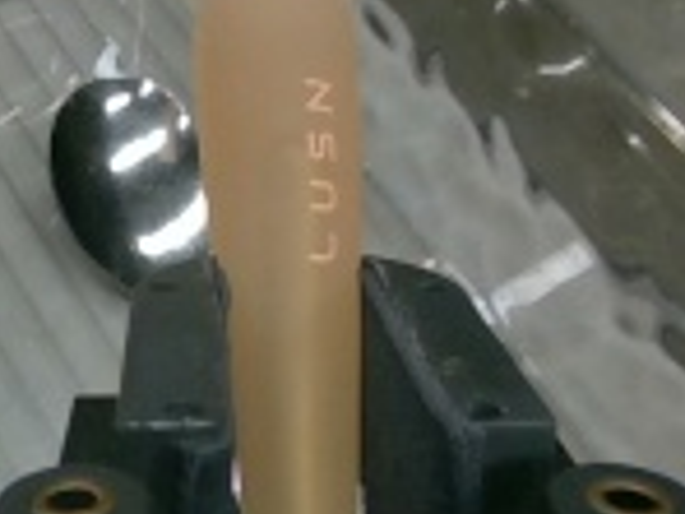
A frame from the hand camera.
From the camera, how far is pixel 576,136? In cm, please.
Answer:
about 19.3 centimetres
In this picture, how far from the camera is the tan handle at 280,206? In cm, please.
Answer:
about 8.9 centimetres
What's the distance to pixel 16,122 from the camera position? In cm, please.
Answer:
about 23.3 centimetres
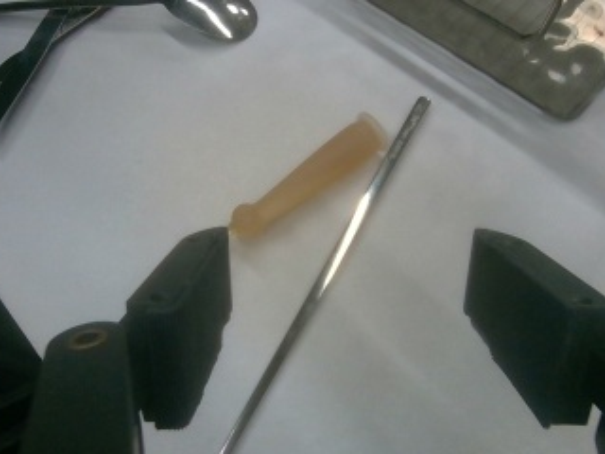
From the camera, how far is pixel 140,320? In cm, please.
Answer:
about 6.7 centimetres
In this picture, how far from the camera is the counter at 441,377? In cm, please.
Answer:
about 16.2 centimetres
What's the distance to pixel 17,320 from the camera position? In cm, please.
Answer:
about 18.4 centimetres
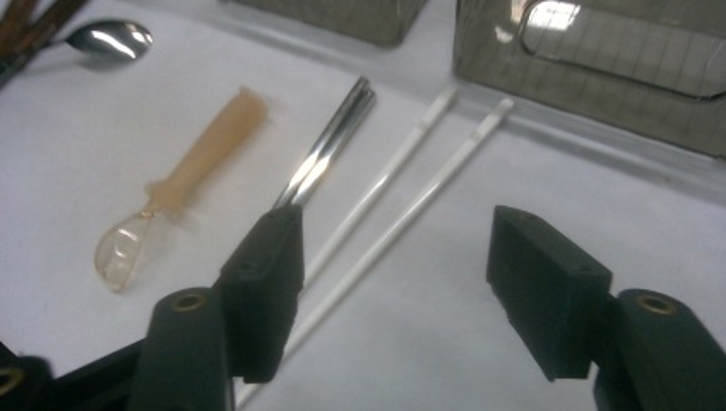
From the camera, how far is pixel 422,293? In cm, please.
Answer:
about 17.1 centimetres
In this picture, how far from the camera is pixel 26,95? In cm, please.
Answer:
about 25.6 centimetres
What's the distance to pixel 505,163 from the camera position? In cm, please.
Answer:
about 19.0 centimetres
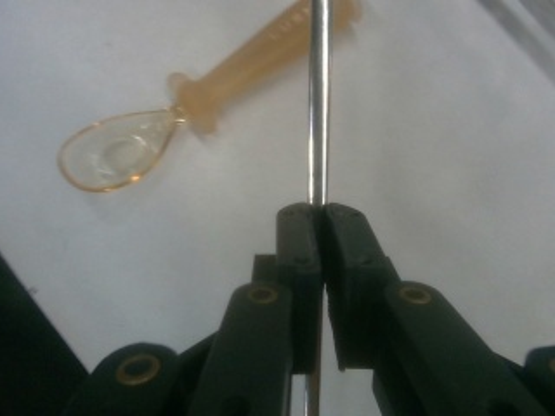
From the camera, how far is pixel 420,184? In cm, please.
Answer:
about 15.1 centimetres
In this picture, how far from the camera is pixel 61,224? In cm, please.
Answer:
about 15.6 centimetres
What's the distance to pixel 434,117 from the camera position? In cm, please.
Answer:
about 15.3 centimetres
